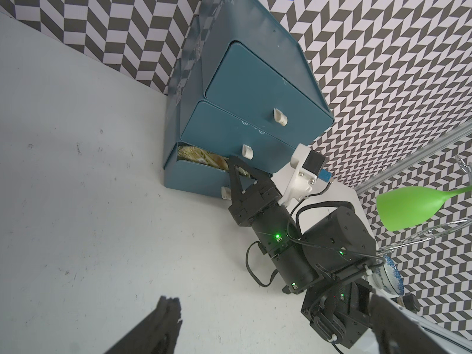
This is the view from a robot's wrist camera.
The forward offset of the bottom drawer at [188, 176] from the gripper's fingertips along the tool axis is 23.0 cm.
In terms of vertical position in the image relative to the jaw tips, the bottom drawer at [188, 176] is further up.
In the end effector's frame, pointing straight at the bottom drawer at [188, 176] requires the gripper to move down.
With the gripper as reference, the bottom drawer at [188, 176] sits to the left.
